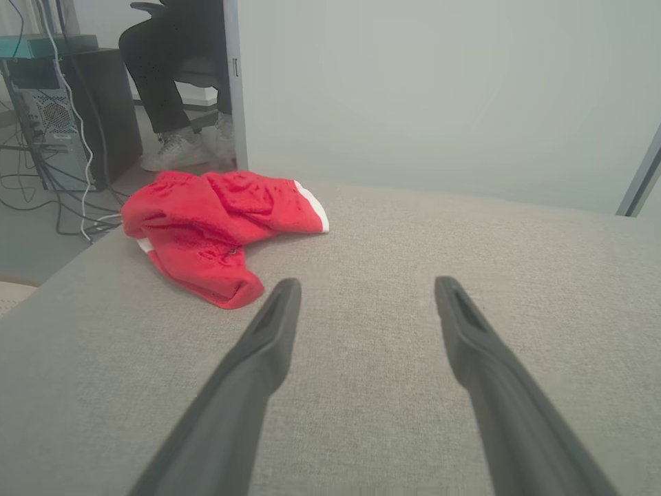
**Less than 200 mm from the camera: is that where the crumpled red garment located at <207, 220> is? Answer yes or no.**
no

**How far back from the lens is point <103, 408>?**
213 mm

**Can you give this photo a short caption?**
A robot gripper over a grey fabric-like surface

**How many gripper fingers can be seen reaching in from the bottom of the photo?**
Two fingers

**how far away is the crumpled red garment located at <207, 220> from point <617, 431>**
337 mm

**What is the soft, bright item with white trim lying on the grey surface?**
It looks like a crumpled piece of red clothing or cloth.

